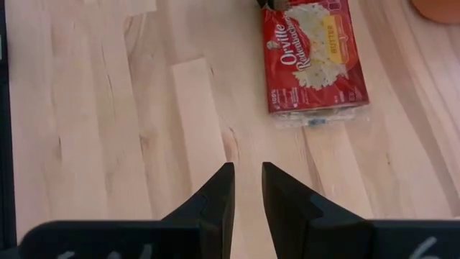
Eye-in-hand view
The end-effector-frame vertical offset from the gripper line to the popcorn bag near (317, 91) comes out to 1 centimetre up.
The gripper's remaining advance to be level with the popcorn bag is 15 centimetres.
The arm's lateral step to align the jaws with the popcorn bag is 8 centimetres right.
